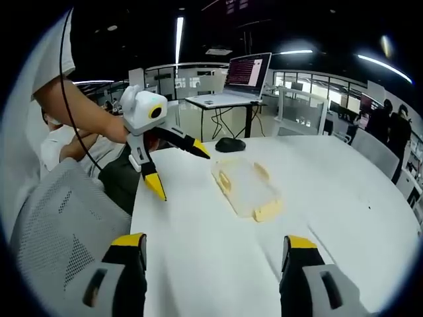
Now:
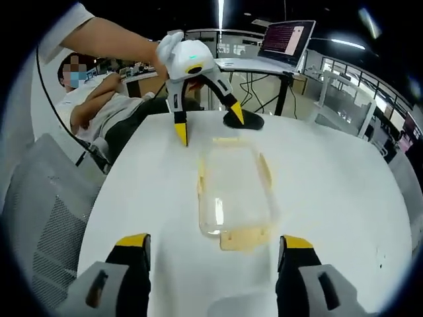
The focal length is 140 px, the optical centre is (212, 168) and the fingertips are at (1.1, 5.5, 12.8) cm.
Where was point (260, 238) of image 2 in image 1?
[276, 207]
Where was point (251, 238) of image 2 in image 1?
[272, 208]
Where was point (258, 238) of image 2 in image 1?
[275, 207]
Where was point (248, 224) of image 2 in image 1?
[267, 201]
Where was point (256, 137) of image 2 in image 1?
[244, 155]
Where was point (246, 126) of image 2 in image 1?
[234, 149]
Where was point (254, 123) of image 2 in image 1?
[237, 146]
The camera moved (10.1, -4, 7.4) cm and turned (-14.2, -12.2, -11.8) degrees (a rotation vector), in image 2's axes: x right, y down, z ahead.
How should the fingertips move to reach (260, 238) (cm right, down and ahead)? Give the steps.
Same point in image 1: (276, 207)
Lens distortion: significant, but it mostly cancels in the depth
Without the rotation = (276, 207) rotated by (14.2, 12.2, 11.8) degrees = (305, 190)
Parallax in y = 190 - 238 = -48 px
Pixels from centre = 190 - 168 = 22 px
Depth = (focal length * move down - pixels from centre * move ahead) / parallax = (140 * (-4) - 22 * 7.4) / (-48) = (-560 - 162.8) / (-48) = -722.8 / (-48) = 15.1 cm
Right of the camera ≈ 6.0 cm
Down from the camera ≈ 8.8 cm
From the fingertips = (right, down, depth) - fingertips = (6.0, 8.8, 15.1) - (1.1, 5.5, 12.8) = (4.9, 3.3, 2.3) cm
Between the fingers? no
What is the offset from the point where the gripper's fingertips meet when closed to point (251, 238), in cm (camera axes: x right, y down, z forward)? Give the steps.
Same point in image 1: (272, 208)
Lens distortion: significant, but it mostly cancels in the depth
Without the rotation = (272, 208) rotated by (14.2, 12.2, 11.8) degrees = (300, 190)
Parallax in x = 300 - 251 = 49 px
Pixels from centre = 300 - 212 = 88 px
Depth = (focal length * move right - pixels from centre * move ahead) / parallax = (140 * 10.1 - 88 * 7.4) / 49 = (1414 - 651.2) / 49 = 762.8 / 49 = 15.6 cm
Right of the camera ≈ 5.0 cm
Down from the camera ≈ 8.9 cm
From the fingertips = (right, down, depth) - fingertips = (5.0, 8.9, 15.6) - (1.1, 5.5, 12.8) = (3.9, 3.4, 2.8) cm
Between the fingers? no
